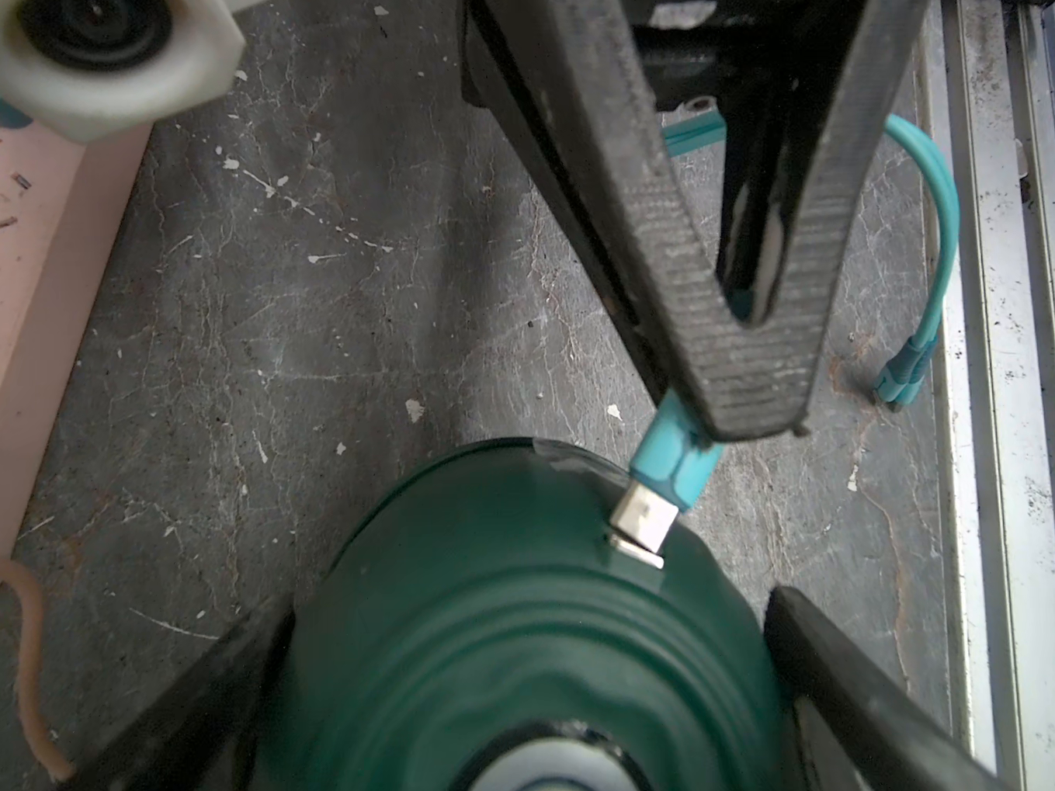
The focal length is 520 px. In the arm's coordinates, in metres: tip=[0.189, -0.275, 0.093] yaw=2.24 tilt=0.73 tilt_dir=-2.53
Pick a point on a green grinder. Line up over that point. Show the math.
Green grinder: at (513, 672)
Spot straight below the gripper: (530, 628)
Error right in the image ≈ -0.004 m
Error up in the image ≈ 0.003 m
Image right, in the arm's axes = (cos(yaw), sin(yaw)) = (cos(2.24), sin(2.24)) = (-0.620, 0.784)
Image up, in the arm's axes = (-sin(yaw), cos(yaw)) = (-0.784, -0.620)
Move = error right * image right + error up * image up = -0.004 * (-0.620, 0.784) + 0.003 * (-0.784, -0.620) = (0.000, -0.005) m
Target = tip + move = (0.189, -0.275) + (0.000, -0.005) = (0.189, -0.280) m
Length of the move = sqrt(0.000^2 + (-0.005)^2) = 0.005 m
Lined up before moving (within 0.02 m)? 0.005 < 0.02, so yes
